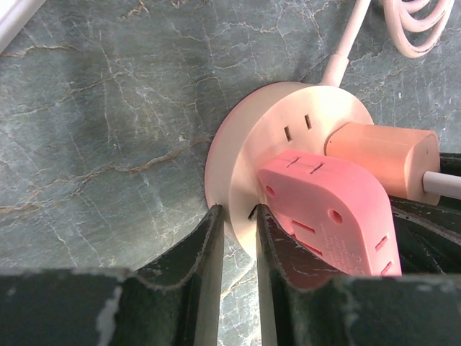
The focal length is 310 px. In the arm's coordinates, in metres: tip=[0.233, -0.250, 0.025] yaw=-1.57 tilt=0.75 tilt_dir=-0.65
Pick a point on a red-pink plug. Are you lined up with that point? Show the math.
Red-pink plug: at (328, 197)
Going straight down, the gripper lands at: (238, 212)
Error right in the picture: about 0.010 m
Error up in the picture: about 0.021 m
Picture right, in the arm's axes = (cos(yaw), sin(yaw)) = (cos(-1.57), sin(-1.57)) = (0.001, -1.000)
Picture up, in the arm's axes = (-sin(yaw), cos(yaw)) = (1.000, 0.001)
Move = error right * picture right + error up * picture up = 0.010 * (0.001, -1.000) + 0.021 * (1.000, 0.001) = (0.021, -0.010) m
New position = tip + move = (0.233, -0.250) + (0.021, -0.010) = (0.254, -0.260) m
Length of the move = sqrt(0.021^2 + (-0.010)^2) = 0.023 m
Lined up (within 0.02 m)? 0.023 >= 0.02, so no
